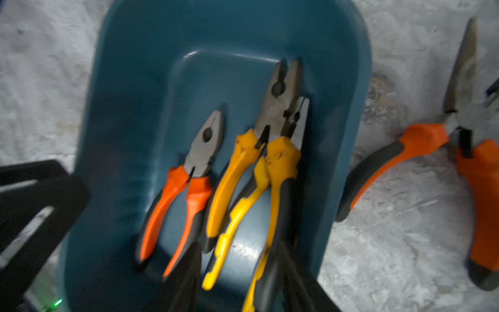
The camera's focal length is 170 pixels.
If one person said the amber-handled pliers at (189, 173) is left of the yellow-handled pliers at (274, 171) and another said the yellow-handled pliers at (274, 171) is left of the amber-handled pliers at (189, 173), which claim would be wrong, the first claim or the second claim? the second claim
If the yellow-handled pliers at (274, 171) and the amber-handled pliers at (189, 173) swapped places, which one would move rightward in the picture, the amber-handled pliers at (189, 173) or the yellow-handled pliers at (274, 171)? the amber-handled pliers
